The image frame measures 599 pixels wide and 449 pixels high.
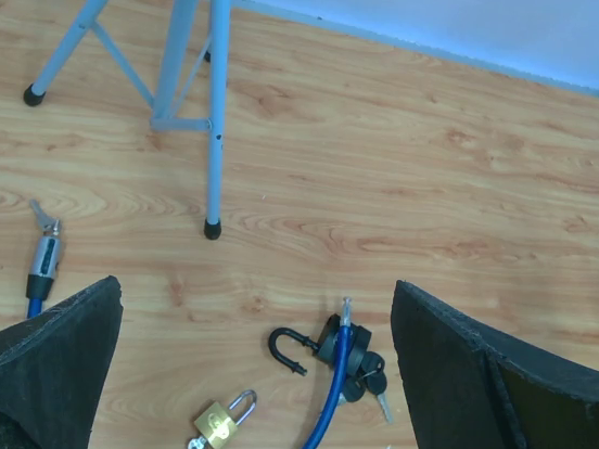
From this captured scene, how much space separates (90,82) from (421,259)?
0.47 m

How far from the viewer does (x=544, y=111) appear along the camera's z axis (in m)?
0.85

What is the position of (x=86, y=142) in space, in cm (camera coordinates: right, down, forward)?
(-24.0, -9.2, 51.0)

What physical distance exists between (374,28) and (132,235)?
511 millimetres

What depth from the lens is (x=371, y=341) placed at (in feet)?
1.84

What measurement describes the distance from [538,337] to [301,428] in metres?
0.37

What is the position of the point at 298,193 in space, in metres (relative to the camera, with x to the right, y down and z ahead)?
(-0.002, -0.039, 0.595)

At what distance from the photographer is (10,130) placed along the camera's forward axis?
0.48 meters

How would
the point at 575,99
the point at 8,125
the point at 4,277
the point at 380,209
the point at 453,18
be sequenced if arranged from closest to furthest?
the point at 4,277, the point at 8,125, the point at 380,209, the point at 453,18, the point at 575,99

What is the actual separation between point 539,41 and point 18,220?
0.83 m

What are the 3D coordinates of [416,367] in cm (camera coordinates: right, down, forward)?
(3.1, 3.8, 12.7)

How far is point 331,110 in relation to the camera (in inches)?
26.23

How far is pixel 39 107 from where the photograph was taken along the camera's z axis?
0.50 m

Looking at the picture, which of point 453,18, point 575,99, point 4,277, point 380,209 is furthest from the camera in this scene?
point 575,99

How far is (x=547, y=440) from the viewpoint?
72 mm

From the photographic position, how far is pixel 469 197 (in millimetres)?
706

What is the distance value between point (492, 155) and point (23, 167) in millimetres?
657

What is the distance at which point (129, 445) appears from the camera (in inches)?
16.57

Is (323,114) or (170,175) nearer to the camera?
(170,175)

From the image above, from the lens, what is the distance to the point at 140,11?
60.3cm

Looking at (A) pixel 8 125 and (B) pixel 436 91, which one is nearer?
(A) pixel 8 125

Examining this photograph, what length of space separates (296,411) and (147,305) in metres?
0.19

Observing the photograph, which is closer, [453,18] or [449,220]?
[449,220]
